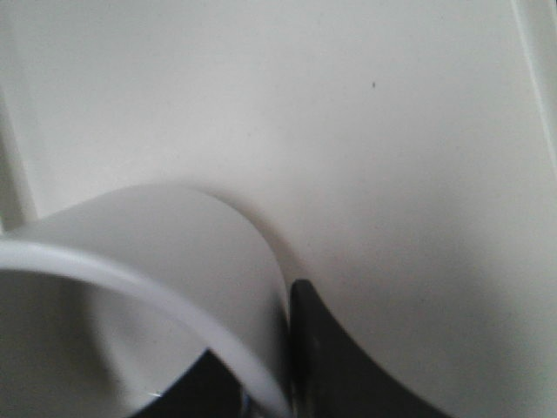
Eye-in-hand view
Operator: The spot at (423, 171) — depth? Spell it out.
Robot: sixteen centimetres
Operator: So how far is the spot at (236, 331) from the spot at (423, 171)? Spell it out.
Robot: eleven centimetres
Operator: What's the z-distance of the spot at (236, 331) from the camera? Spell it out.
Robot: nine centimetres
